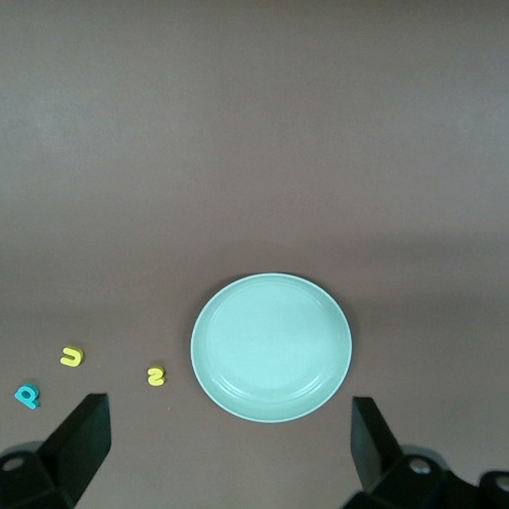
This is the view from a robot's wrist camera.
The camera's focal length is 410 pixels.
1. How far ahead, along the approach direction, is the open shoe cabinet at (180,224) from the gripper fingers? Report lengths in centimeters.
Not found.
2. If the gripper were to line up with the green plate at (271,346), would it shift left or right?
right
